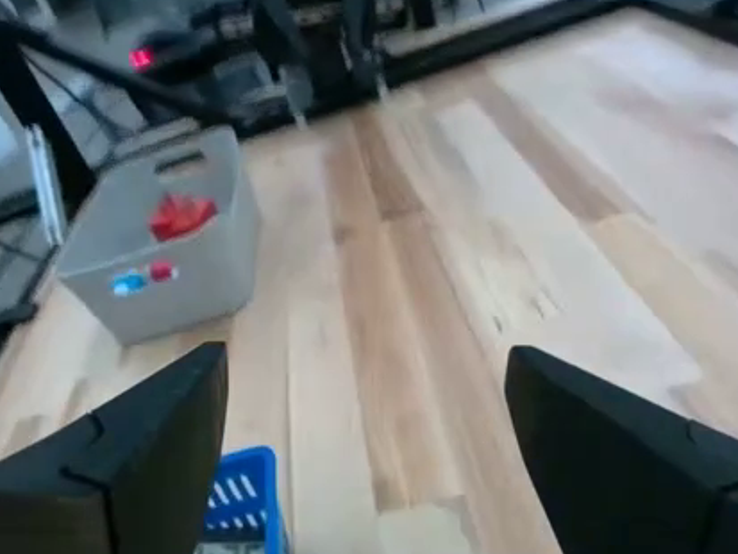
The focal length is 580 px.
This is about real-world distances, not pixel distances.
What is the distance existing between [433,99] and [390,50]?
17.1cm

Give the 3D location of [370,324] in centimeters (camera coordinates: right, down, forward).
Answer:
(0.0, 3.3, 40.4)

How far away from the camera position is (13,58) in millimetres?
651

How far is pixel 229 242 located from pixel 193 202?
89 millimetres

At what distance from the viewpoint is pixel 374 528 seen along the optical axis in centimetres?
28.8

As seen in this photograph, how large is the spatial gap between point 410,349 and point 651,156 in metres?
0.26

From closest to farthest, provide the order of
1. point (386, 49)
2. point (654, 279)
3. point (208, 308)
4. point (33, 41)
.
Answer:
point (654, 279) → point (208, 308) → point (33, 41) → point (386, 49)

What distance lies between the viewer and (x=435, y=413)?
332 millimetres

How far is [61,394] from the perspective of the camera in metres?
0.43

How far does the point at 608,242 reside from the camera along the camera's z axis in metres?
0.40

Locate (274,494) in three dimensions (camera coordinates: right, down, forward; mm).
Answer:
(-40, 91, 243)

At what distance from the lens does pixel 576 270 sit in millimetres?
392

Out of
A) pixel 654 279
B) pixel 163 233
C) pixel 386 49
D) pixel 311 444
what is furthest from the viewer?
pixel 386 49

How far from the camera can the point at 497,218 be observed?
0.46m

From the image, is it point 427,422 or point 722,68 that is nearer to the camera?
point 427,422

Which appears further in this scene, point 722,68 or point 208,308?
point 722,68

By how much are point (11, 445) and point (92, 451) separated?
1.379 ft

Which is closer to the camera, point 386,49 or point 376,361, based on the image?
point 376,361

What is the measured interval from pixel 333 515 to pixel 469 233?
24.1cm

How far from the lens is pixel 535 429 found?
0.10m

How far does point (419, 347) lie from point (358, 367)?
0.04 metres

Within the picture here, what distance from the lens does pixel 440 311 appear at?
0.40 meters

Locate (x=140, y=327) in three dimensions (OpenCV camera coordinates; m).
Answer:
(-0.183, 0.041, 0.449)
